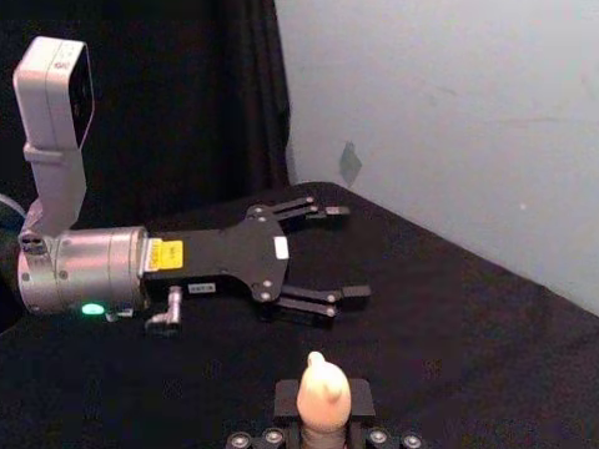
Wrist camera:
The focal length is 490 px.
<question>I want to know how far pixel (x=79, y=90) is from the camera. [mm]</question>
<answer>236 mm</answer>
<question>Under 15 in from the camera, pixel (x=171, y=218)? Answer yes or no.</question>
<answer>no</answer>
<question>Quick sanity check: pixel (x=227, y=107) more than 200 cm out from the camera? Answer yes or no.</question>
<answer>no</answer>
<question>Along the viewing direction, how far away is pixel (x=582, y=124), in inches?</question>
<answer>16.7 in</answer>
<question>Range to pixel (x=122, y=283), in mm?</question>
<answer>310 mm</answer>
